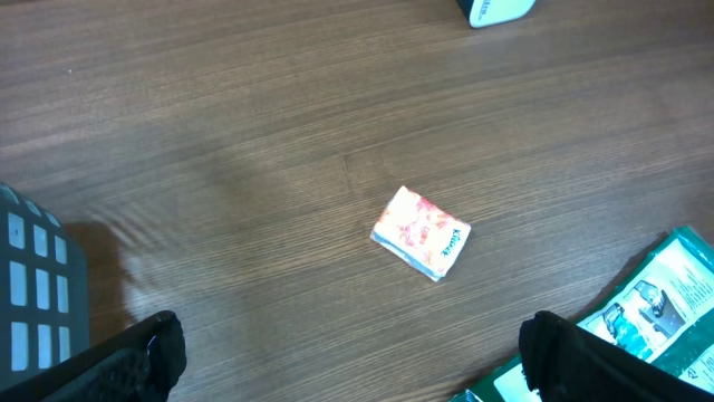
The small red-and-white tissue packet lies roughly 22.7 cm from the fingertips.
